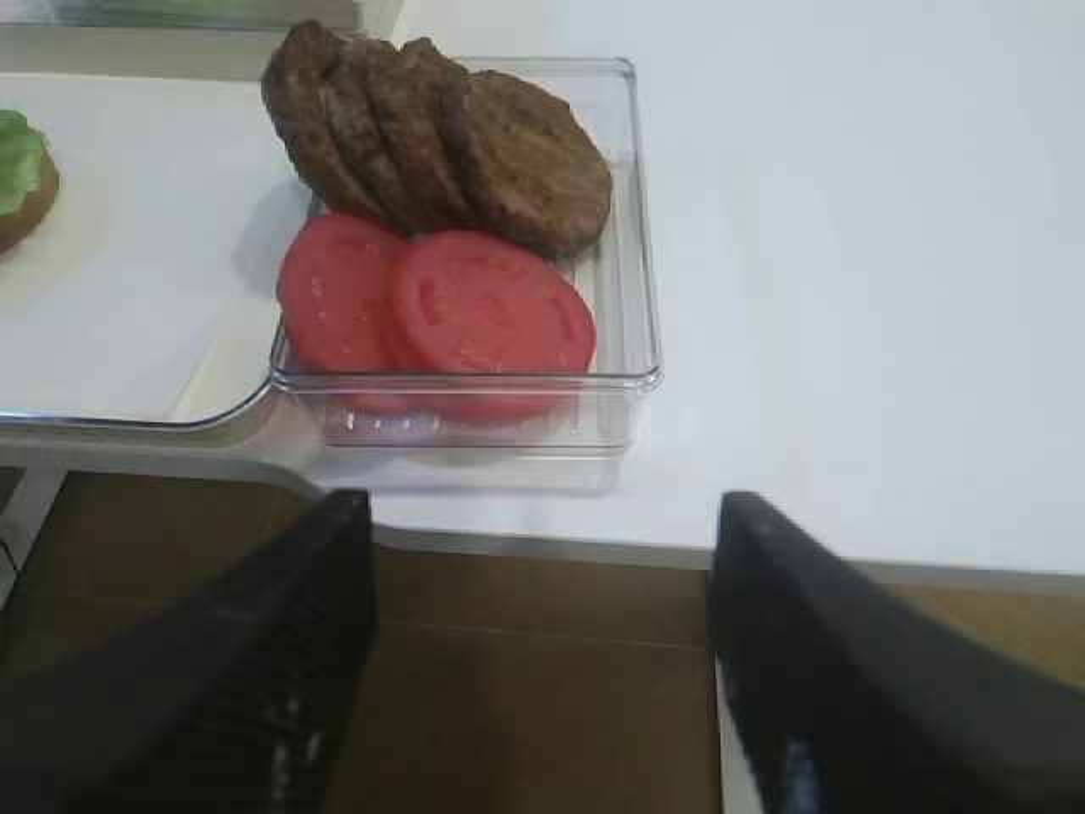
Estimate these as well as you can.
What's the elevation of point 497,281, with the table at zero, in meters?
0.030 meters.

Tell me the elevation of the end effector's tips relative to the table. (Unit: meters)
0.155 meters.

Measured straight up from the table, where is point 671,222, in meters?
0.000 meters.

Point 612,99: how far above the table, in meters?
0.027 meters.

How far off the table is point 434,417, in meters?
0.020 meters.

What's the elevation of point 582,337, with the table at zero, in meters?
0.016 meters.

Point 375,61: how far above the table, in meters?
0.076 meters.

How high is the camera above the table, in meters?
0.268 meters.

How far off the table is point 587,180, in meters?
0.025 meters.

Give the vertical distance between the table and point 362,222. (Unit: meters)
0.044 meters.

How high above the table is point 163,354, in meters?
0.000 meters.

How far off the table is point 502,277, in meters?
0.029 meters.

